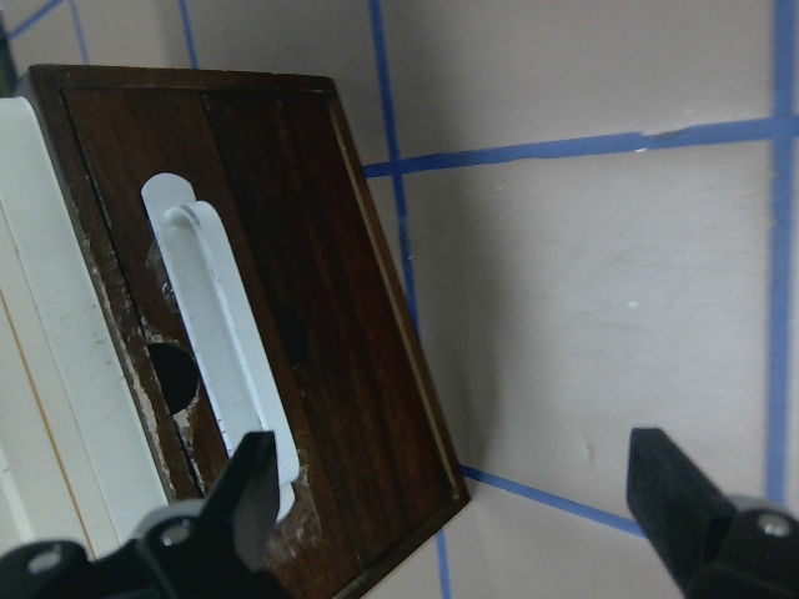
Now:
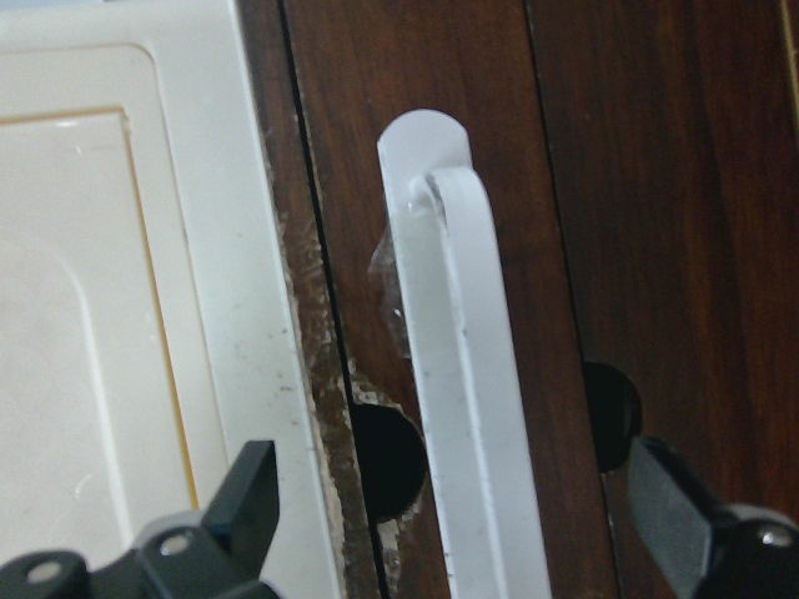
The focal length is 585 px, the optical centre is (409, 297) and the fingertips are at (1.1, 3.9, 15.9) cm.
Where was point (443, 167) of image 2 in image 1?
[188, 202]
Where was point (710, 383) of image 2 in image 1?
[337, 312]
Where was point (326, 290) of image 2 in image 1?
[121, 276]
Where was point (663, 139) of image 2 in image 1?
[292, 189]
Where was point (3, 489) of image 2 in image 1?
out of view
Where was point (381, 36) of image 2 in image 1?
[133, 133]
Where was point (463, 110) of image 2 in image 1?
[186, 173]
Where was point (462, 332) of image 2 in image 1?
[217, 281]
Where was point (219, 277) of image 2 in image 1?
[45, 275]
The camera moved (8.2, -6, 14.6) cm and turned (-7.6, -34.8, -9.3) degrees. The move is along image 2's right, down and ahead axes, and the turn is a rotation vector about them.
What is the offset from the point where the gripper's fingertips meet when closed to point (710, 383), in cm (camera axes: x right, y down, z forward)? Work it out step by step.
Match in image 1: (337, 312)
Lens distortion: small
Corrected for the turn = (337, 312) rotated by (7.6, 34.8, 9.3) degrees = (722, 248)
Shift in y = 248 - 383 = -135 px
Pixels from centre = 248 - 297 = -49 px
Depth = (focal length * move down - pixels from centre * move ahead) / shift = (585 * (-6) - (-49) * 14.6) / (-135) = (-3510 - (-715.4)) / (-135) = -2794.6 / (-135) = 20.7 cm
Right of the camera = (x - centre x) * depth / focal length = (710 - 409) * 20.7 / 585 = 10.7 cm
Down from the camera = (y - centre y) * depth / focal length = (383 - 297) * 20.7 / 585 = 3.0 cm
From the fingertips = (right, down, depth) - fingertips = (10.7, 3.0, 20.7) - (1.1, 3.9, 15.9) = (9.6, -0.9, 4.8) cm
If I closed now, would that point be between the fingertips? no
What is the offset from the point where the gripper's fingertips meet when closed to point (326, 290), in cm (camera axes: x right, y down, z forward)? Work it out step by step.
Match in image 1: (121, 276)
Lens distortion: small
Corrected for the turn = (121, 276) rotated by (7.6, 34.8, 9.3) degrees = (508, 186)
Shift in x = 508 - 326 = 182 px
Pixels from centre = 508 - 409 = 99 px
Depth = (focal length * move right - pixels from centre * move ahead) / shift = (585 * 8.2 - 99 * 14.6) / 182 = (4797 - 1445.4) / 182 = 3351.6 / 182 = 18.4 cm
Right of the camera = (x - centre x) * depth / focal length = (326 - 409) * 18.4 / 585 = -2.6 cm
Down from the camera = (y - centre y) * depth / focal length = (290 - 297) * 18.4 / 585 = -0.2 cm
From the fingertips = (right, down, depth) - fingertips = (-2.6, -0.2, 18.4) - (1.1, 3.9, 15.9) = (-3.7, -4.1, 2.5) cm
If I closed now, would that point be between the fingertips? no
